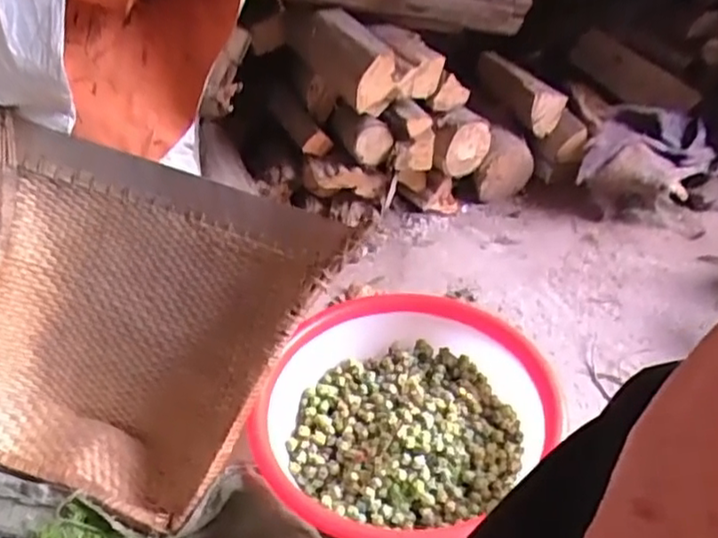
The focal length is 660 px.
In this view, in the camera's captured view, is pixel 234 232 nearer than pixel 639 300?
Yes

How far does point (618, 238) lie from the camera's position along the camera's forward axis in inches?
45.53

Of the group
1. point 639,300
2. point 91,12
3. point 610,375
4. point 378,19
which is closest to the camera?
point 91,12

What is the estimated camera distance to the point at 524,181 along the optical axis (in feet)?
4.098

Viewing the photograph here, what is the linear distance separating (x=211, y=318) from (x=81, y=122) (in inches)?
12.13

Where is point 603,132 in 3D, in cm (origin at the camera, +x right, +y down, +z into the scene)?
(44.3, -24.7, 121.1)

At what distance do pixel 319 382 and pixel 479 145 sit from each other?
21.55 inches

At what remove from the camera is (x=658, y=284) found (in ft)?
3.518

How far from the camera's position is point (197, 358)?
2.784 ft

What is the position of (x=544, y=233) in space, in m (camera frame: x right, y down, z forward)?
(0.327, -0.064, 1.176)

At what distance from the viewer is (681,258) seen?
111.4 cm

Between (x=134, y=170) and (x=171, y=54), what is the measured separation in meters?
0.182

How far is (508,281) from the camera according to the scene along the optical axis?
1091 millimetres

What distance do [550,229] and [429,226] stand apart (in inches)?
8.35

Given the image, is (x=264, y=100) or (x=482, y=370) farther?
(x=264, y=100)

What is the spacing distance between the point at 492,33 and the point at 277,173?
57.9 centimetres

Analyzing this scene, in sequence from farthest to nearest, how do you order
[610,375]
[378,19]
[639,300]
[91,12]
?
[378,19] → [639,300] → [610,375] → [91,12]

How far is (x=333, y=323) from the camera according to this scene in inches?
35.32

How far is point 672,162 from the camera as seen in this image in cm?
118.0

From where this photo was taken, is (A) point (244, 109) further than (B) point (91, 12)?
Yes

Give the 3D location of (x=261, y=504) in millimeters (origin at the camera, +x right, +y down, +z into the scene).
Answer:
(-110, 267, 740)

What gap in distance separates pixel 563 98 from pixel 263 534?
919 millimetres

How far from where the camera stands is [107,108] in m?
0.860
